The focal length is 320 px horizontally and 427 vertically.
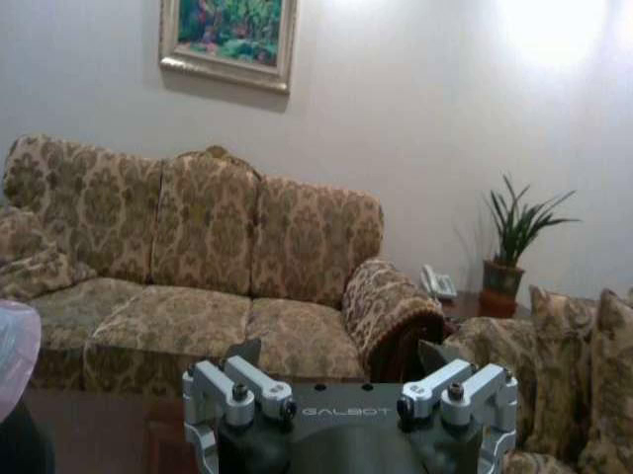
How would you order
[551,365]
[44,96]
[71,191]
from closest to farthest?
[551,365] → [71,191] → [44,96]

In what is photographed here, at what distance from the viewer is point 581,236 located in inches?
97.00

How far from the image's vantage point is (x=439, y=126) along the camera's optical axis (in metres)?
2.224

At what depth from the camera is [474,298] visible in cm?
227.7

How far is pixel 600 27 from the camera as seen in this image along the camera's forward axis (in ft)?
7.467

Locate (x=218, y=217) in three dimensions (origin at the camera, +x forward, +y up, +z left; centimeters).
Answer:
(179.8, 10.5, 56.7)

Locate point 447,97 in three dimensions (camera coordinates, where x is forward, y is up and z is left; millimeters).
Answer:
(2202, 747, -870)

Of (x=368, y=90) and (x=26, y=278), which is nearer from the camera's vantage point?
(x=26, y=278)

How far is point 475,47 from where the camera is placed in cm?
217.8

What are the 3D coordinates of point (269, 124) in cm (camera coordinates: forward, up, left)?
(208.3, 57.1, 32.6)

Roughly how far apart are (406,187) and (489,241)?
72.0cm

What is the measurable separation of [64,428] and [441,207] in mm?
2198

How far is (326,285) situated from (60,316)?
1.214 metres

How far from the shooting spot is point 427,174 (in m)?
2.259

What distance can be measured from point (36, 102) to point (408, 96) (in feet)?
7.473

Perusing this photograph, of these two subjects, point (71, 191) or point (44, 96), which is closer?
point (71, 191)

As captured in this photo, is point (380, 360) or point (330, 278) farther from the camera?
point (330, 278)

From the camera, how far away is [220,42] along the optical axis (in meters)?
1.980

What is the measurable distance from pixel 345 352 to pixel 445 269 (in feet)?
4.255

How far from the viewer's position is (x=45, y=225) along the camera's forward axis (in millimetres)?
1632

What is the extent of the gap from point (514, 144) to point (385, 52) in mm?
1071

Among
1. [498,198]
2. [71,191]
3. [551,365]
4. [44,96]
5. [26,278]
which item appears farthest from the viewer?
[498,198]

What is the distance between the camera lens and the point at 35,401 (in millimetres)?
796
